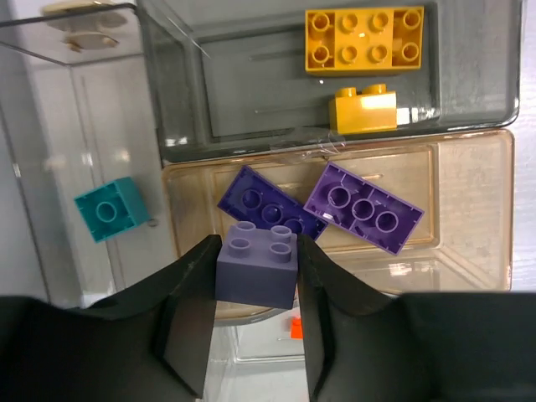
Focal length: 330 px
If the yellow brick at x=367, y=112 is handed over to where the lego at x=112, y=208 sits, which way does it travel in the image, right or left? left
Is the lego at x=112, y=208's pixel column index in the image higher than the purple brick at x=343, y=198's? no
